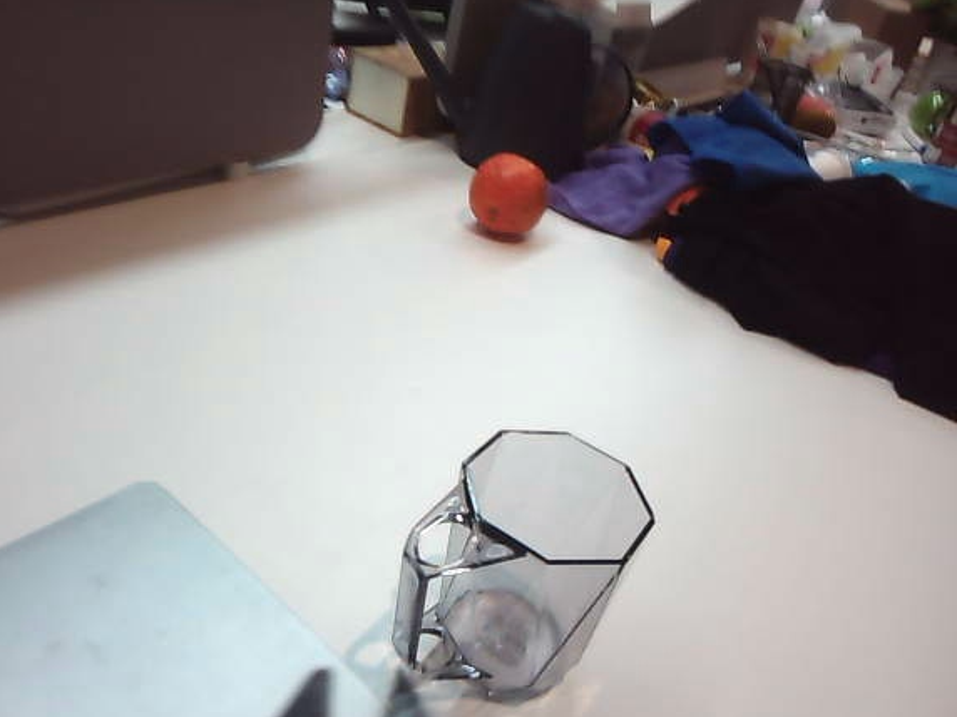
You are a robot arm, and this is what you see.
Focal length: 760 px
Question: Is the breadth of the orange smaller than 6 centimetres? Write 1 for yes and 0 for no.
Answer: 0

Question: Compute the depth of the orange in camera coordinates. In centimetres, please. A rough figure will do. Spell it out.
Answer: Seventy-one centimetres.

